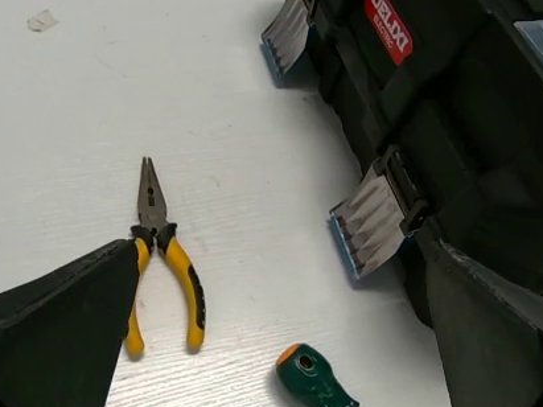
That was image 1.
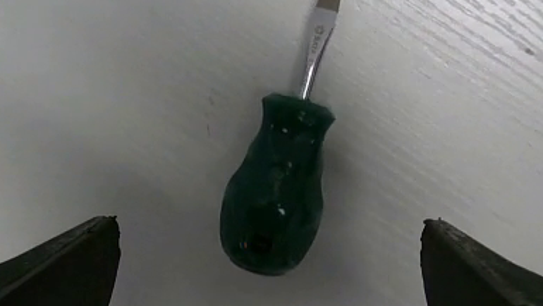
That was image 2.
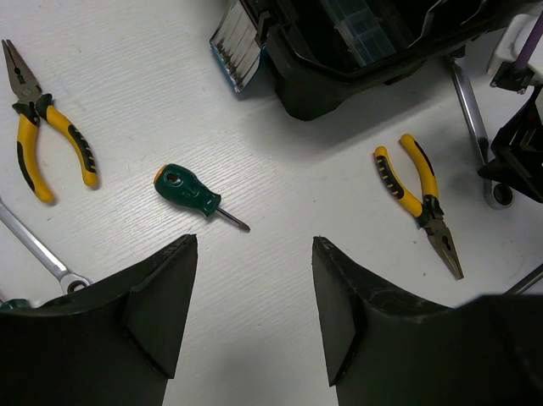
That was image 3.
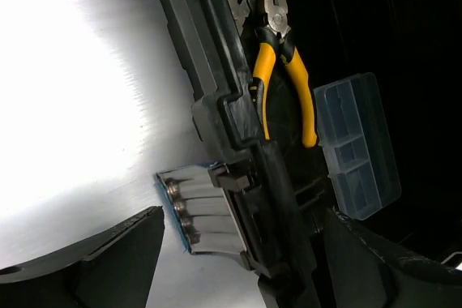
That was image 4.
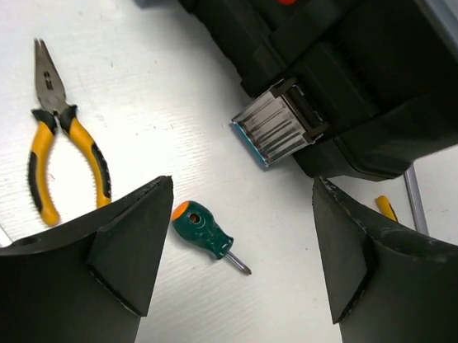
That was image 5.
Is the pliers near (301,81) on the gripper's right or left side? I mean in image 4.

Right.

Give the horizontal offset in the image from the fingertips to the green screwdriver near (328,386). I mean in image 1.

Right: 25 mm.

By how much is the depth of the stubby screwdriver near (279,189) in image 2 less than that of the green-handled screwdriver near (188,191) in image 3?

117 mm.

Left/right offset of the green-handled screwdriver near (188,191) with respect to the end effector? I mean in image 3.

Left: 63 mm.

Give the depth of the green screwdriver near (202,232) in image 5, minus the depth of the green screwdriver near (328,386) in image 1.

-52 mm.

